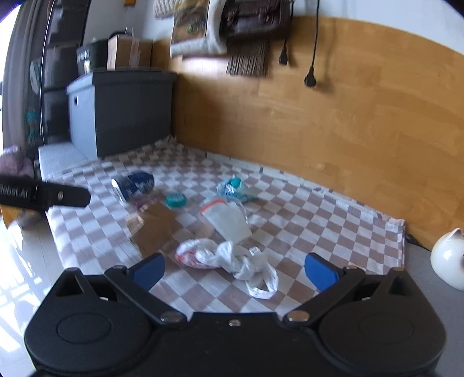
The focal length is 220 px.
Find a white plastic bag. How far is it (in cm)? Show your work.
Pixel: (248, 266)
Edges: (188, 240), (278, 283)
Span in pixels = √((278 − 188)² + (283 − 240)²) = 100 px
True span ≈ 15.2 cm
Distance = focal length × true span ÷ span in pixels = 220 × 15.2 ÷ 100 = 33.4 cm
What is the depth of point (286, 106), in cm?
57.6
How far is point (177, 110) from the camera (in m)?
0.85
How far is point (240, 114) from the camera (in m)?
0.68
